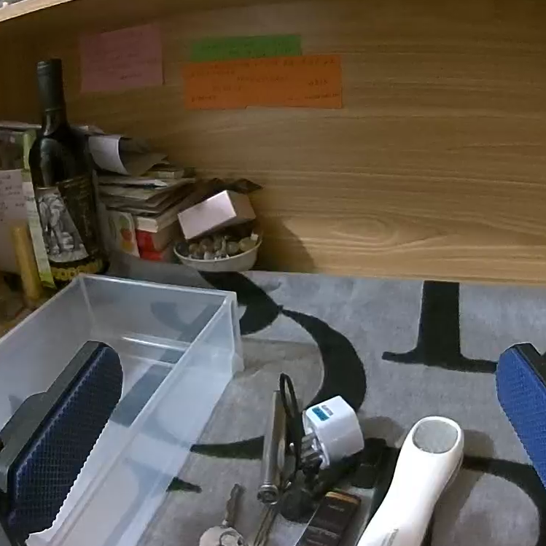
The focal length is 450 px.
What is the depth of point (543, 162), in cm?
48.2
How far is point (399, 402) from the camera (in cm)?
33.9
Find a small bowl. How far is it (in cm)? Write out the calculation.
Position in the image: (227, 264)
Edges: (184, 264), (257, 254)
Size in the image = √((257 - 184)² + (264 - 254)²) = 74 px
Real size ≈ 8.8 cm
Distance = focal length × real size / size in the image = 450 × 8.8 / 74 = 53.5 cm
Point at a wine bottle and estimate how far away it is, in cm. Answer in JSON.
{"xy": [61, 170], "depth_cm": 43.4}
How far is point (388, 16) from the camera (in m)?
0.473
